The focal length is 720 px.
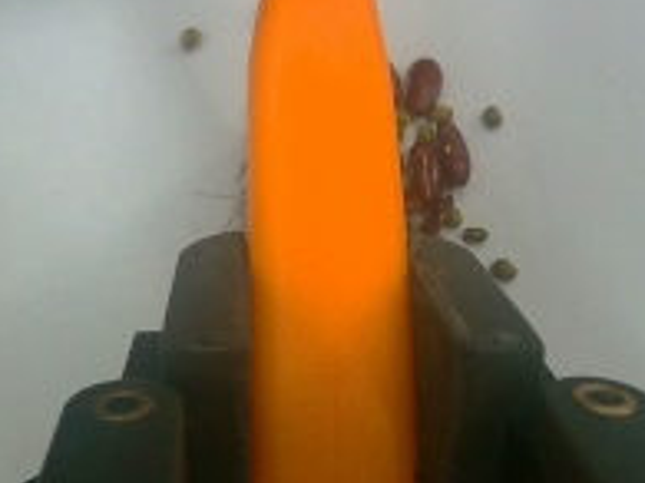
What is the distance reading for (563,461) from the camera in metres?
0.07

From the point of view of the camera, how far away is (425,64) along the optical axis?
0.19 metres

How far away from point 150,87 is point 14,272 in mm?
60

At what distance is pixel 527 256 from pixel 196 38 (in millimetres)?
103

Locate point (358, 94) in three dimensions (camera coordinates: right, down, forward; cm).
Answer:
(0.4, -1.8, 9.2)

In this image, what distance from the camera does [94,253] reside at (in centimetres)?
17.3

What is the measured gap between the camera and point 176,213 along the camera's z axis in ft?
0.58

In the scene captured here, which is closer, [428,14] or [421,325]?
[421,325]

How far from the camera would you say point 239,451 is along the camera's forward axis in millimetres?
73

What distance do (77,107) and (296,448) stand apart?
0.447ft

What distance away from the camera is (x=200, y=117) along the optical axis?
187 millimetres

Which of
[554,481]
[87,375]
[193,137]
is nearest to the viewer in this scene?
[554,481]

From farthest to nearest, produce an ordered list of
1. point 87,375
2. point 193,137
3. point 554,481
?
point 193,137 → point 87,375 → point 554,481

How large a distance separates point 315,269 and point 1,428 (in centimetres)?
11.0

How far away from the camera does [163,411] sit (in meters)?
0.07

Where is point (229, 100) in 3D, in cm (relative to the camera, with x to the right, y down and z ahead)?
(-2.4, -3.6, 18.9)

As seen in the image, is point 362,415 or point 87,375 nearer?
point 362,415

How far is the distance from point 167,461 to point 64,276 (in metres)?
0.12

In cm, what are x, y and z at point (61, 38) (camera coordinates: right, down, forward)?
(-7.1, -5.5, 19.5)

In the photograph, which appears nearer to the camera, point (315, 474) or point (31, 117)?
point (315, 474)

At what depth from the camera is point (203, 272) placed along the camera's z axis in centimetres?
8.9

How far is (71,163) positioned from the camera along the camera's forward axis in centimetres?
18.1

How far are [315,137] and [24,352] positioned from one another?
10.9 cm
